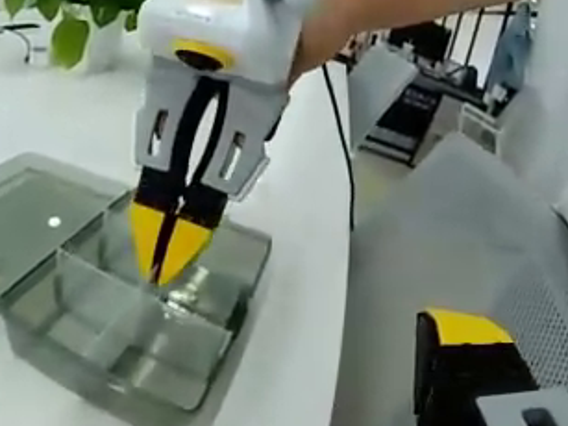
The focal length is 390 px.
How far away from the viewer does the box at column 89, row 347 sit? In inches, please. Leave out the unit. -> 8.1
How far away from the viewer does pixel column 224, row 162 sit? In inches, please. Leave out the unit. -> 8.0
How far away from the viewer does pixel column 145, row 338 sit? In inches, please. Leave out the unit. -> 9.0
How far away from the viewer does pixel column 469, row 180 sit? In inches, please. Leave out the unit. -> 12.8
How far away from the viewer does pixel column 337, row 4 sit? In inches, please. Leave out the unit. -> 8.7
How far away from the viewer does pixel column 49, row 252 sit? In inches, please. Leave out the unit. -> 8.7
